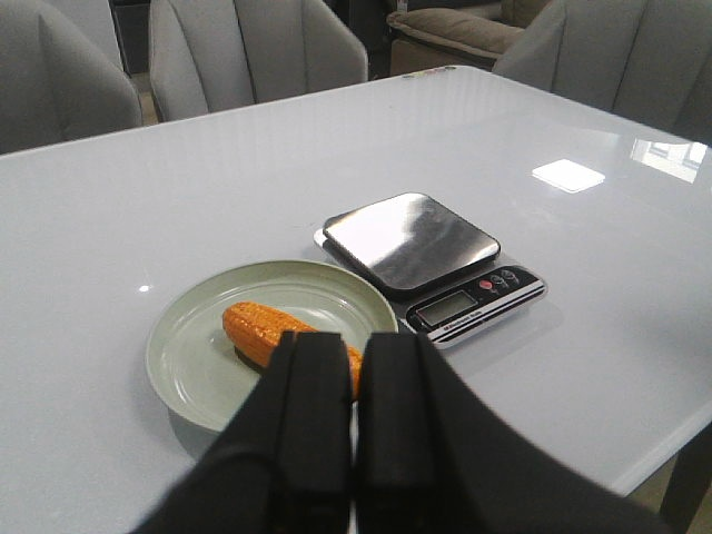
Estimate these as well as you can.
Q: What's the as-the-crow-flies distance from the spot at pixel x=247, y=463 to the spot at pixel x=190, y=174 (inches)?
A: 28.0 inches.
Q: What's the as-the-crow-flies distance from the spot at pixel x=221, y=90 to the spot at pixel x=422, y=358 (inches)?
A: 47.5 inches.
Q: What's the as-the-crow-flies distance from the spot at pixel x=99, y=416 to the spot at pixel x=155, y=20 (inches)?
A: 36.6 inches.
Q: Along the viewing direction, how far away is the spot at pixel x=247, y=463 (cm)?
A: 7.1 centimetres.
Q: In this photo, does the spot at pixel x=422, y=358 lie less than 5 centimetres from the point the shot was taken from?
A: No.
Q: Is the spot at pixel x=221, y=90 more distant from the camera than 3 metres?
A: No.
